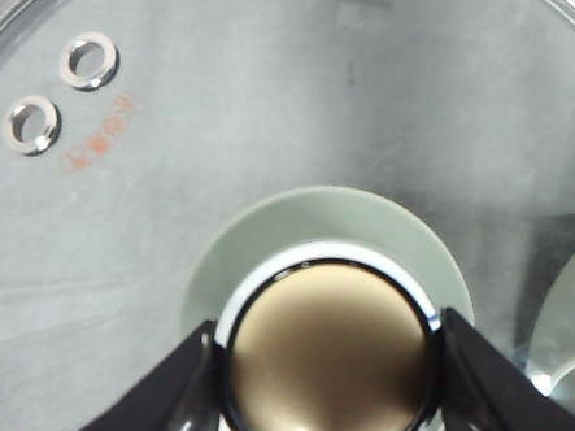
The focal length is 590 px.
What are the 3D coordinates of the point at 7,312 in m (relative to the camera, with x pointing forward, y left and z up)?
(0.393, 0.175, -0.060)

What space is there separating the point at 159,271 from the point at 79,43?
230 millimetres

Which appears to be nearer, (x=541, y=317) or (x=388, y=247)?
(x=388, y=247)

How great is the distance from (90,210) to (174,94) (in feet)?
0.304

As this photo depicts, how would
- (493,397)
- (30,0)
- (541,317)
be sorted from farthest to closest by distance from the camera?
1. (541,317)
2. (30,0)
3. (493,397)

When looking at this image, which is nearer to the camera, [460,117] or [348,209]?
[348,209]

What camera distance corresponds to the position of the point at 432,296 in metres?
0.134

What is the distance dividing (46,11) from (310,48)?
242 mm

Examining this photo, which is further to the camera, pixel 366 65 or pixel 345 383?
pixel 366 65

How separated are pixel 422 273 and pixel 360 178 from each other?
0.248 meters

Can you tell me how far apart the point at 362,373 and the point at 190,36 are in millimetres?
328

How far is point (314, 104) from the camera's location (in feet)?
1.259

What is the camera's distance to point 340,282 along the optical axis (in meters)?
0.114

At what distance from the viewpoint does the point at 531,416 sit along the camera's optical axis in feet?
0.277

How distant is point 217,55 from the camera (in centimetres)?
39.1

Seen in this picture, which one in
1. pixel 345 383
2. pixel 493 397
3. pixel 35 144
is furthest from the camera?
pixel 35 144

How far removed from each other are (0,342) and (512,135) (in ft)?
1.152

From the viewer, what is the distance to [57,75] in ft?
0.577

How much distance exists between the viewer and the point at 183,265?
1.264 ft

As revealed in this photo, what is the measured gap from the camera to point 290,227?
0.431 feet

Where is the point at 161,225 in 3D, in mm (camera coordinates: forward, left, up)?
(388, 80, -6)

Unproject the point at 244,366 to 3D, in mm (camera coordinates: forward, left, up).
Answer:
(114, 8, -29)

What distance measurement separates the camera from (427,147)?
1.238 feet
